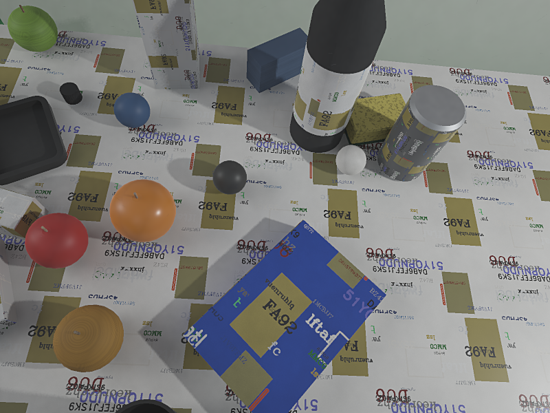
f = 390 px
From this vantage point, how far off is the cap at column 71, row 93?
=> 529 mm
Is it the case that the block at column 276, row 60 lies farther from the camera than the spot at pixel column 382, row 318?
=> yes
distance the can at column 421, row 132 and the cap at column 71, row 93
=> 454 mm
